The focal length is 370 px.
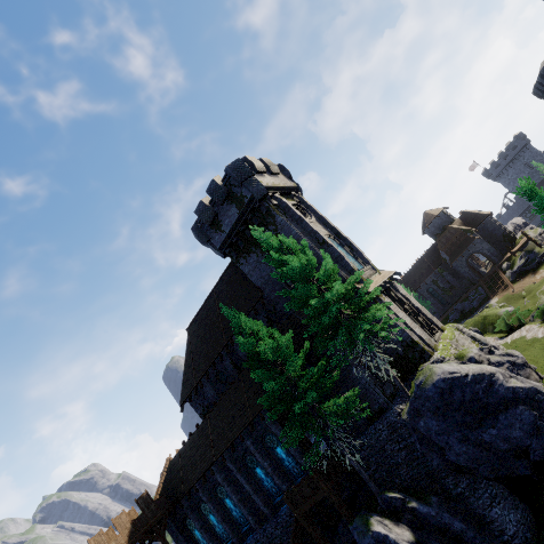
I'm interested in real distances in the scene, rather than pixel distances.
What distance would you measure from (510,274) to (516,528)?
3892 cm

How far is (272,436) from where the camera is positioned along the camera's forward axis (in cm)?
2805

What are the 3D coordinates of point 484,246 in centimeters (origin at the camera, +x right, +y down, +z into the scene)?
(3285, -405, 5379)

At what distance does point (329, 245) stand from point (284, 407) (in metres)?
11.6

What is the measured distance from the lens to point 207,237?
30.7 m

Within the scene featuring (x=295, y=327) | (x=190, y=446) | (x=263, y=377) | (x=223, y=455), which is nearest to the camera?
(x=263, y=377)

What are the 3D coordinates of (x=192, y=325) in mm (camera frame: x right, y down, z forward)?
(-7946, 5221, 38814)

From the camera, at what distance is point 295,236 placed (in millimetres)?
27011

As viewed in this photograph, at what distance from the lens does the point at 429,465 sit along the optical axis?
20439mm

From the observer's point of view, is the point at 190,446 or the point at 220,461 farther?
the point at 190,446

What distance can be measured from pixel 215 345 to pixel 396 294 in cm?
1639

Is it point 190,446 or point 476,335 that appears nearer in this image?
point 476,335

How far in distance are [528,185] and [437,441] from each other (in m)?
13.1

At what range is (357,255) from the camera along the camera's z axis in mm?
29280

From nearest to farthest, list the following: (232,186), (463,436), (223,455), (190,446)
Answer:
(463,436), (232,186), (223,455), (190,446)

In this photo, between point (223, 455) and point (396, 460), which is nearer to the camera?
point (396, 460)

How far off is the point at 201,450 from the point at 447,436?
21963 millimetres

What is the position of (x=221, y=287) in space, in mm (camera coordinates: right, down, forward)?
(-4673, 1294, 35292)

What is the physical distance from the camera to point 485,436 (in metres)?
17.5

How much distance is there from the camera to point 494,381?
1809cm

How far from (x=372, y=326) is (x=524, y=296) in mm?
35758

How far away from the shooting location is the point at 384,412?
2264 cm

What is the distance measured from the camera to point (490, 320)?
36.1 m
